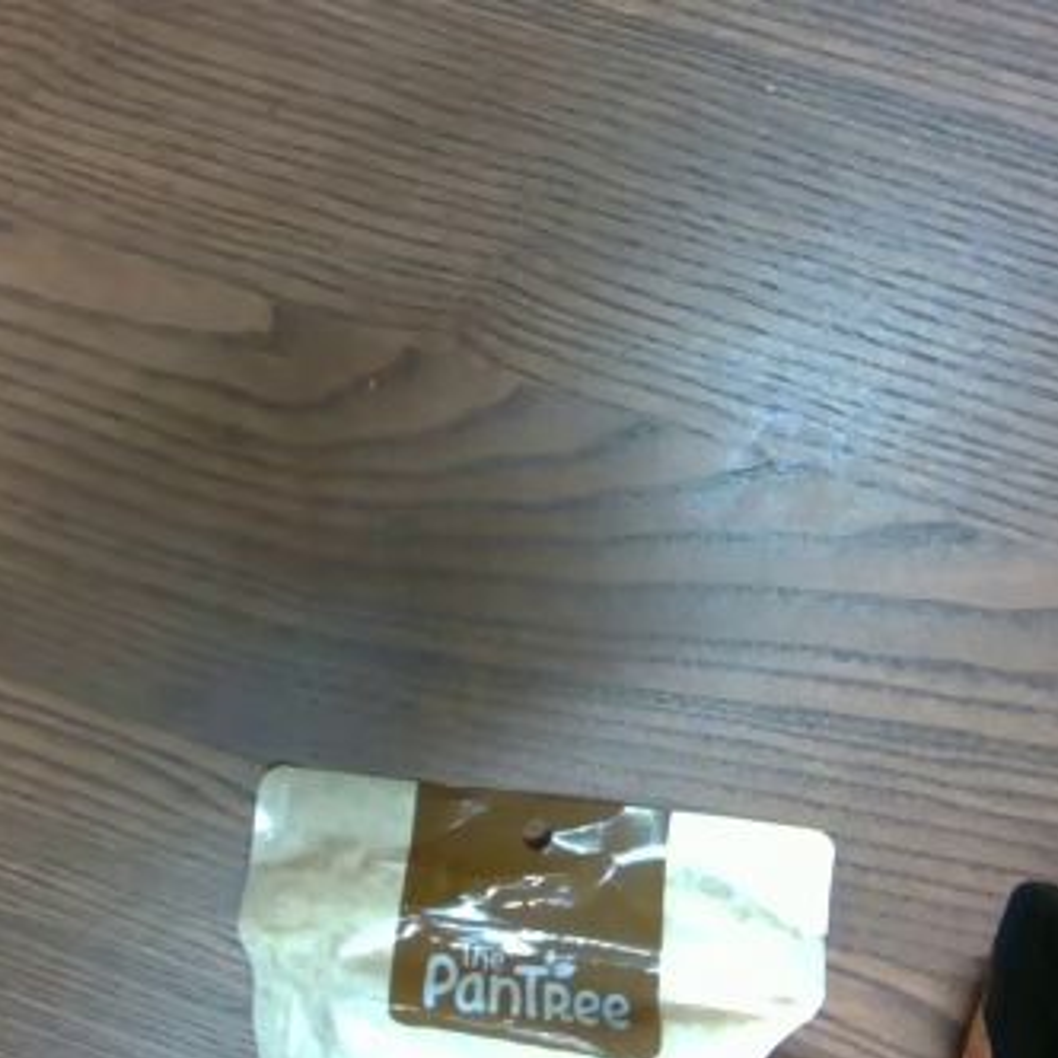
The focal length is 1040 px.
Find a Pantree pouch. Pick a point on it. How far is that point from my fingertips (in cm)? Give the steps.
Where the fingertips would meet: at (415, 942), depth ≈ 9.5 cm
Pantree pouch: at (536, 957), depth ≈ 27.1 cm
Forward = object depth - fingertip depth = 27.1 - 9.5 = 17.6 cm
Right of the fingertips ≈ 3.0 cm
Down from the fingertips ≈ 6.6 cm
Distance = √(forward² + right² + down²) = √(17.6² + 3.0² + 6.6²) = 19.0 cm
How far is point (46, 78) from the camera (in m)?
0.263
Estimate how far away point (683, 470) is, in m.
0.265
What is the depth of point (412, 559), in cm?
27.6
